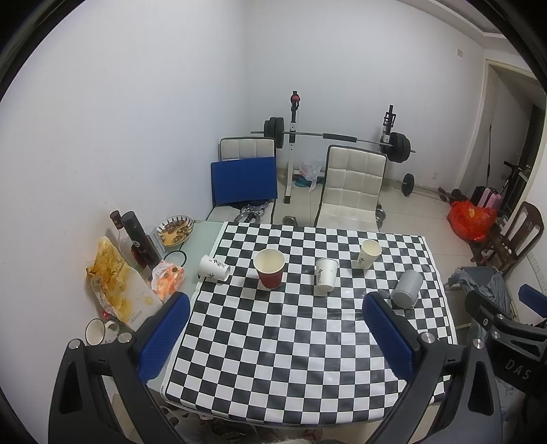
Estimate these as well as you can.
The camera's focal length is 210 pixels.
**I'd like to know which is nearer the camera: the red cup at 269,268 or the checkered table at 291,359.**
checkered table

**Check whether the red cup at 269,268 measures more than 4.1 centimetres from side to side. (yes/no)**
Yes

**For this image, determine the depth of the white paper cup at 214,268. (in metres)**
0.634

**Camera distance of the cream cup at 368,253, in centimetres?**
63.0

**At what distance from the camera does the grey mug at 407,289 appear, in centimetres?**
53.4

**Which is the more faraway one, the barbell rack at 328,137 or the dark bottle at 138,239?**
barbell rack

